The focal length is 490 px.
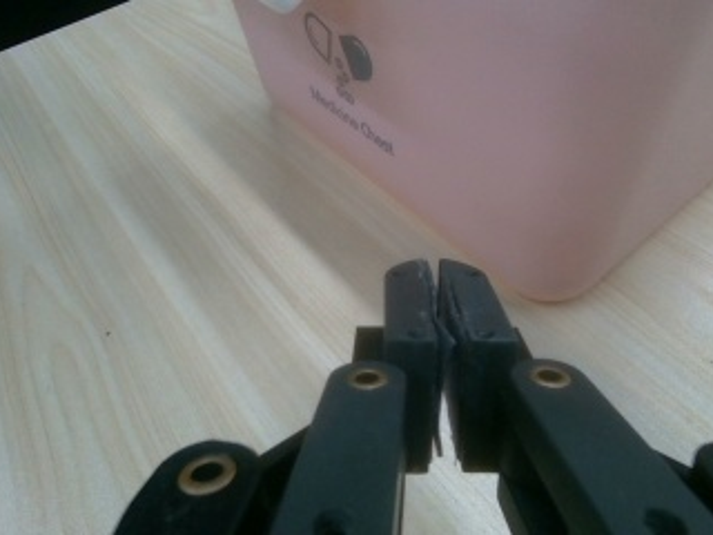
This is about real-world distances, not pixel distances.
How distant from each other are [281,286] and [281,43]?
4.09 inches

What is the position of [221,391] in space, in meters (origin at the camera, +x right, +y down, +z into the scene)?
(-0.046, 0.043, 0.171)

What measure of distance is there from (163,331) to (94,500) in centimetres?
6.0

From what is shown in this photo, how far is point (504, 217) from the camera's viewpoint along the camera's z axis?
149 millimetres

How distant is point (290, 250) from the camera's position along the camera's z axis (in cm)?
20.5

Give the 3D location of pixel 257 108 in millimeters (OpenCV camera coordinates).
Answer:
(-55, -89, 273)

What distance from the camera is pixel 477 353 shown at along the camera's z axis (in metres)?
0.074

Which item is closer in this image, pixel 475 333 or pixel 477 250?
pixel 475 333

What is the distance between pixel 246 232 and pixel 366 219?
0.175 ft

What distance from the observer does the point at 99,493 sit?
15.7cm

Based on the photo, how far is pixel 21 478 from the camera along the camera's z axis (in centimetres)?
16.4

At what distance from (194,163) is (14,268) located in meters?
0.092

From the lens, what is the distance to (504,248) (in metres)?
0.160

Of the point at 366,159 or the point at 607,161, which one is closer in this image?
the point at 607,161

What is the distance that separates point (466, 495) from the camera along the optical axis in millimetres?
139

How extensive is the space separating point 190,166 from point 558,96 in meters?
0.194

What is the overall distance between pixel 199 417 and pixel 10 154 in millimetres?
214

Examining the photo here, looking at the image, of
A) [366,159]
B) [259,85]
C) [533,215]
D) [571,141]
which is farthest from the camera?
[259,85]

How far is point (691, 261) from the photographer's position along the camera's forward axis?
0.172 m

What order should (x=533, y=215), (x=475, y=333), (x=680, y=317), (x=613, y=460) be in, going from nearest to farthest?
1. (x=613, y=460)
2. (x=475, y=333)
3. (x=533, y=215)
4. (x=680, y=317)

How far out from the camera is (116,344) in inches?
7.50

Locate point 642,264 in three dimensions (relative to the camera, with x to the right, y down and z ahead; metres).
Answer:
(0.107, -0.001, 0.174)

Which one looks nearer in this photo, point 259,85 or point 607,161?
point 607,161
